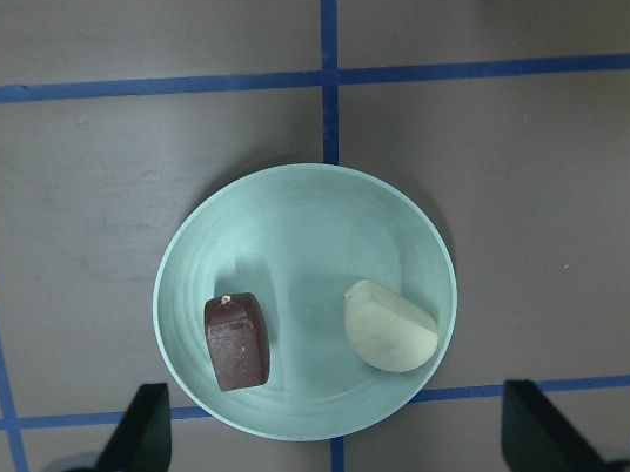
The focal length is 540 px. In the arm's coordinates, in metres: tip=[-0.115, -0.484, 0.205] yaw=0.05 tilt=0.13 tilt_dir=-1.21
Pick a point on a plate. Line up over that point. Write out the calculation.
Plate: pixel (290, 234)
Going straight down, the gripper lands at: (298, 215)
Gap right in the picture ≈ -0.005 m
Gap up in the picture ≈ -0.014 m
Picture right, in the arm's axes = (cos(yaw), sin(yaw)) = (cos(0.05), sin(0.05)) = (0.999, 0.050)
Picture up, in the arm's axes = (-sin(yaw), cos(yaw)) = (-0.050, 0.999)
Move = gap right × picture right + gap up × picture up = -0.005 × (0.999, 0.050) + (-0.014) × (-0.050, 0.999) = (-0.004, -0.014) m
Target = tip + move = (-0.115, -0.484) + (-0.004, -0.014) = (-0.119, -0.498) m
Distance to move = √((-0.004)² + (-0.014)²) = 0.015 m
Lined up before the move (within 0.02 m)? 0.015 < 0.02, so yes
